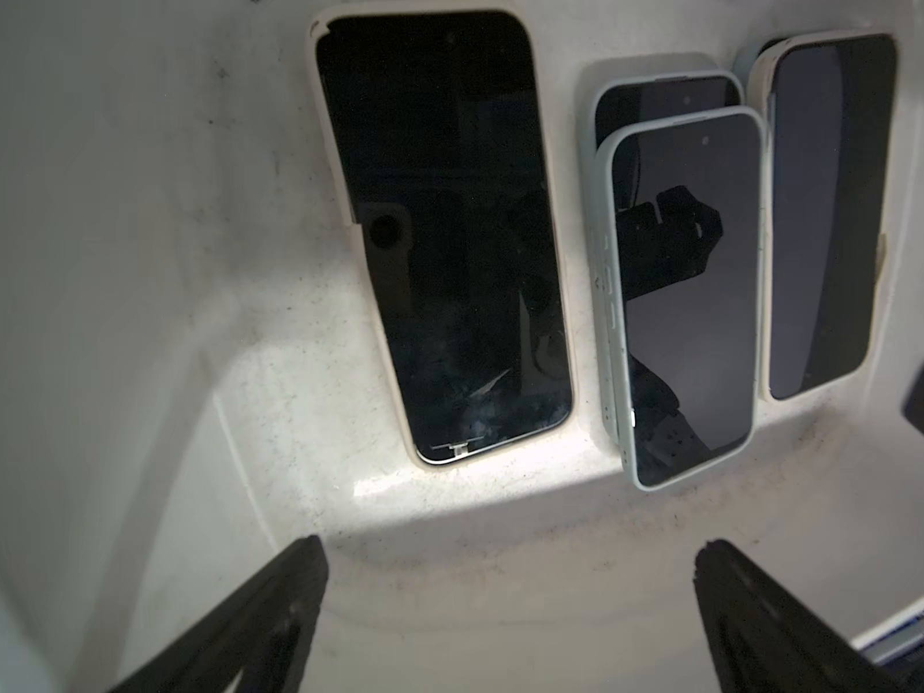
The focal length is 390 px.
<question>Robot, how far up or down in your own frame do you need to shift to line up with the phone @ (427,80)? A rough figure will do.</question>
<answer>up by 4 in</answer>
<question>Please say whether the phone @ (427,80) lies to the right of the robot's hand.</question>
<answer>no</answer>
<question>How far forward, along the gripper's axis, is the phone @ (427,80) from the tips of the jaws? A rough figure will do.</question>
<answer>3 in</answer>
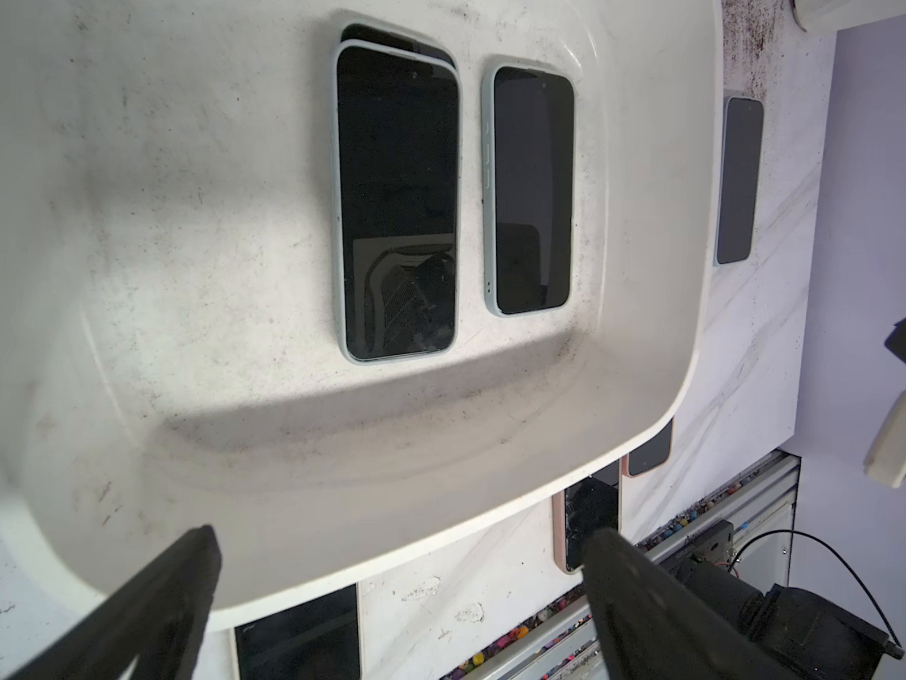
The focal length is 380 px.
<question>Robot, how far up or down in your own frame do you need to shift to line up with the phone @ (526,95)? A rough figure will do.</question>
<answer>up by 4 in</answer>
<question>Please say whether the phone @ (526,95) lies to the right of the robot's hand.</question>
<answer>yes</answer>
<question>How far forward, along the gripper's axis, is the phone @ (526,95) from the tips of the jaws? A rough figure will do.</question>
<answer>9 in</answer>
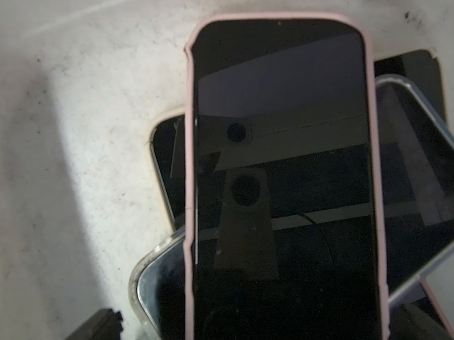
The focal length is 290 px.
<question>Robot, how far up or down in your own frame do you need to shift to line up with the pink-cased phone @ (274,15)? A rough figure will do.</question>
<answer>up by 3 in</answer>
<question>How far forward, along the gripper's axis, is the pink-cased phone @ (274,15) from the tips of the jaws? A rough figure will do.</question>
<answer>3 in</answer>
